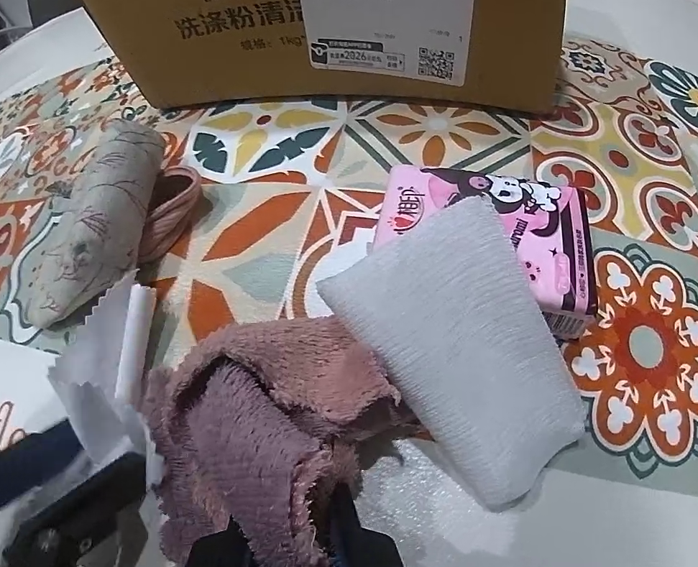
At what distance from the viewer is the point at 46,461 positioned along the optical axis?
0.371 ft

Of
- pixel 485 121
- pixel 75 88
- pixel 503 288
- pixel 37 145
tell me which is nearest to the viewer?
pixel 503 288

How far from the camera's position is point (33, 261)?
204 millimetres

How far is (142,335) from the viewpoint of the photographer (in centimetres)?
14.9

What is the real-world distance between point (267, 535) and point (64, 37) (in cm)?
67.8

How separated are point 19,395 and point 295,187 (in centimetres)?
15.9

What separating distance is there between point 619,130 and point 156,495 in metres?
0.27

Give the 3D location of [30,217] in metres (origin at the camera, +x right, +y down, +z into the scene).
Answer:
(-0.196, -0.053, 0.227)

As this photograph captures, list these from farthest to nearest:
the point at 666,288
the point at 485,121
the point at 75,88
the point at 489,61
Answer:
the point at 75,88
the point at 485,121
the point at 489,61
the point at 666,288

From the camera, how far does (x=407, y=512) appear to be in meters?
0.12

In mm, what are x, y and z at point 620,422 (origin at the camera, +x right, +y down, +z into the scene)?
(90, 39, 120)

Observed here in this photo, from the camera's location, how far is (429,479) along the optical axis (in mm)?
121

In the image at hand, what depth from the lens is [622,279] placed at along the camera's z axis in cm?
14.7

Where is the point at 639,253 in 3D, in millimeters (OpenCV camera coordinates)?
(118, -19, 152)

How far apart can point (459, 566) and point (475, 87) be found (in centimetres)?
19.6

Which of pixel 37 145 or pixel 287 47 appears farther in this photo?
pixel 37 145

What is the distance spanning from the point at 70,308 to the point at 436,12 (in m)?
0.20

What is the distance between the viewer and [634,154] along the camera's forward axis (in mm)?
182

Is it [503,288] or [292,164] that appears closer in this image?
[503,288]

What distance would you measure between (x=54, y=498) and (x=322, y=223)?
0.478 feet

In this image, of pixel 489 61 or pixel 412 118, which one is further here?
pixel 412 118

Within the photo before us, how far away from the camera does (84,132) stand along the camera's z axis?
26.7 centimetres

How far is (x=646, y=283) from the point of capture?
0.476 feet
